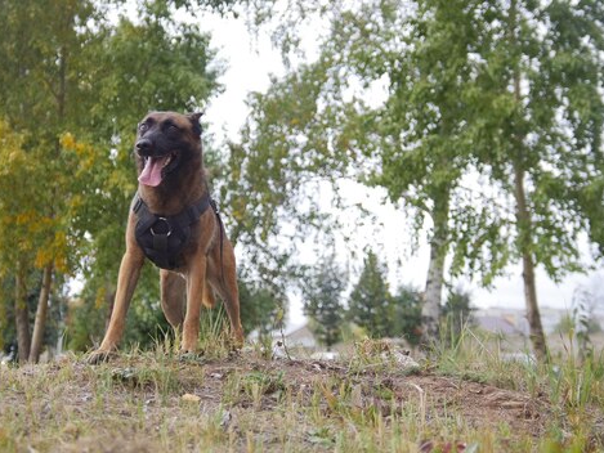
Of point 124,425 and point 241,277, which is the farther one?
point 241,277

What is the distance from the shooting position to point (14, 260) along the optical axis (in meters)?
17.5

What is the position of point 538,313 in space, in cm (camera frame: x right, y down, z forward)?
(516, 189, 1866)

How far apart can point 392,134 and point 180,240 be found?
1271 cm

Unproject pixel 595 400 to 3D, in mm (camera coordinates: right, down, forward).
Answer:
(2110, 1255, 6170)

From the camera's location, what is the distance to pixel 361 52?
61.8 feet

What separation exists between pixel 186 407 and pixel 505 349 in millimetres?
3699

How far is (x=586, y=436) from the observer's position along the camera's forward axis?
16.6ft

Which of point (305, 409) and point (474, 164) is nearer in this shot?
point (305, 409)

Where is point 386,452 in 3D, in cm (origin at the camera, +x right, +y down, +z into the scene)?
(41, 109, 411)

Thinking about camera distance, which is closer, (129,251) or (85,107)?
(129,251)

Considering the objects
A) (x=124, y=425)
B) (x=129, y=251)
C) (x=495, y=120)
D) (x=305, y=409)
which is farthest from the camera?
(x=495, y=120)

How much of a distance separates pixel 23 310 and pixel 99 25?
701 cm

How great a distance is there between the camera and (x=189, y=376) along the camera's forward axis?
18.4ft

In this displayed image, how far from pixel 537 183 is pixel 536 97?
1.83 m

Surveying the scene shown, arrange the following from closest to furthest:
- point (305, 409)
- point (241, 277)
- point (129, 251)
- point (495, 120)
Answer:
point (305, 409) → point (129, 251) → point (495, 120) → point (241, 277)

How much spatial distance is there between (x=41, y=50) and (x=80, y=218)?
4.23 metres

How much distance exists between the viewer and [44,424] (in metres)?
4.26

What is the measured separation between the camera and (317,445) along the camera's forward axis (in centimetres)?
434

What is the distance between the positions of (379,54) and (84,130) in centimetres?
667

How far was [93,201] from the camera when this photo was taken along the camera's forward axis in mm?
17394

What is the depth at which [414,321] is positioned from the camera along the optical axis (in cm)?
3191

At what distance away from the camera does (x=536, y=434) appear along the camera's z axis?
5.18 m
